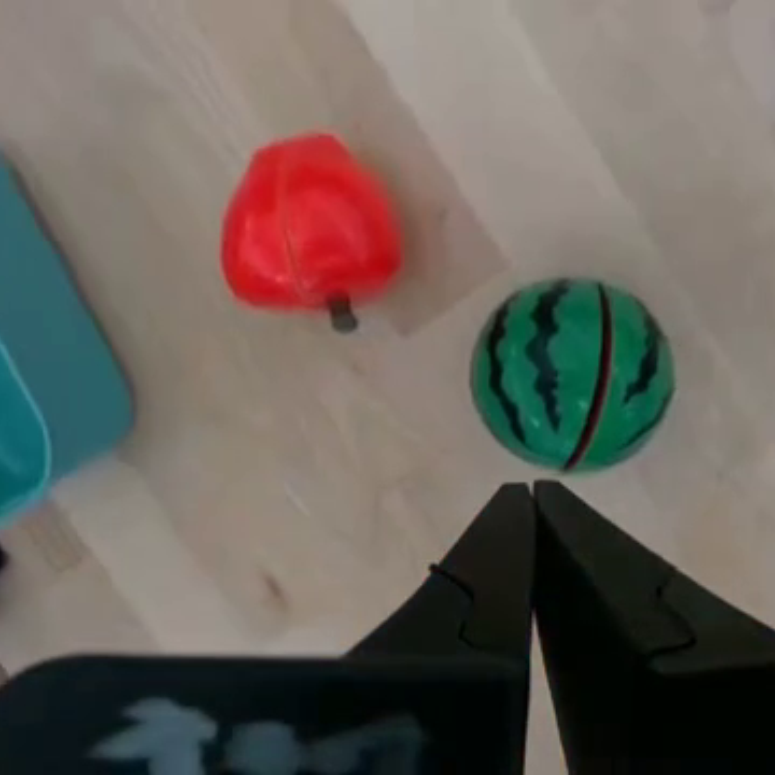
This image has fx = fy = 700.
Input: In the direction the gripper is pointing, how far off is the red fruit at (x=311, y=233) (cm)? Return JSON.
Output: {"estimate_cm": 11.5}
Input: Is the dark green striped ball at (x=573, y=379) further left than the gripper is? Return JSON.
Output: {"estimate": false}
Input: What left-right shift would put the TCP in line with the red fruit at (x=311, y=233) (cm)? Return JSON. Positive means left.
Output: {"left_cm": 5.5}
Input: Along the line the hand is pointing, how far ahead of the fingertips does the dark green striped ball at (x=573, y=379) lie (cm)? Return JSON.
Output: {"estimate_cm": 8.5}
